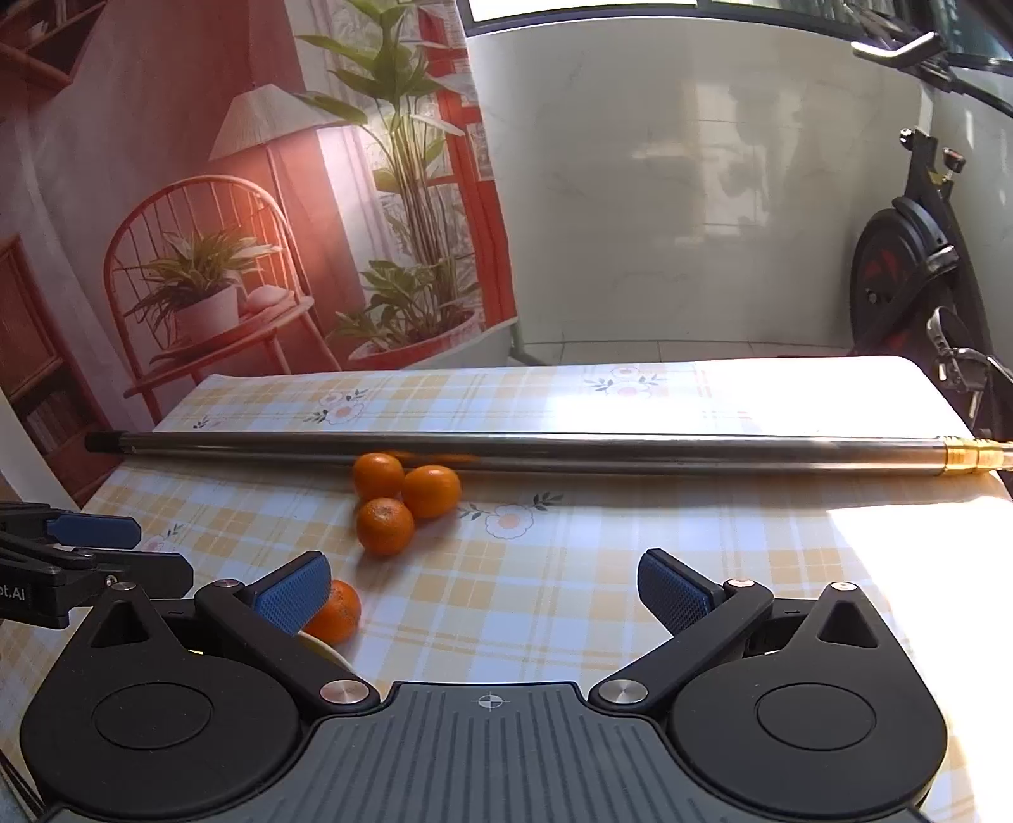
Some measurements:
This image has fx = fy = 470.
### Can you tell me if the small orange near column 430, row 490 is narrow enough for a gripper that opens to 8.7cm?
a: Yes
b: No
a

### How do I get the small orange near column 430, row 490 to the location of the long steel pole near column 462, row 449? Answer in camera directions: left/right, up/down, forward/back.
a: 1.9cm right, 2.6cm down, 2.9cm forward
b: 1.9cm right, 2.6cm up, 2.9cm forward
b

